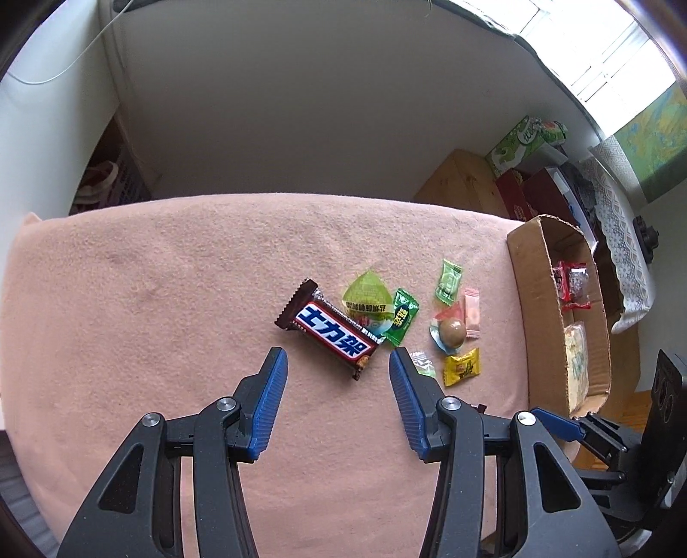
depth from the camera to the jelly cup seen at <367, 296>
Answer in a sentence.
The distance between the lens and the jelly cup seen at <367, 296> is 0.190 m.
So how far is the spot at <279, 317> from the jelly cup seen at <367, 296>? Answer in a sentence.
As the crow flies, the spot at <279, 317> to the jelly cup seen at <367, 296> is 0.065 m.
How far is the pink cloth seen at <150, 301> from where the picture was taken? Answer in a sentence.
The pink cloth seen at <150, 301> has a depth from the camera of 0.170 m.
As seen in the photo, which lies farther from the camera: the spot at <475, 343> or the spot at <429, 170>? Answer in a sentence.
Of the spot at <475, 343> and the spot at <429, 170>, the more distant from the viewpoint is the spot at <429, 170>.
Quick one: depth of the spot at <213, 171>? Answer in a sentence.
The spot at <213, 171> appears at a camera distance of 0.688 m.
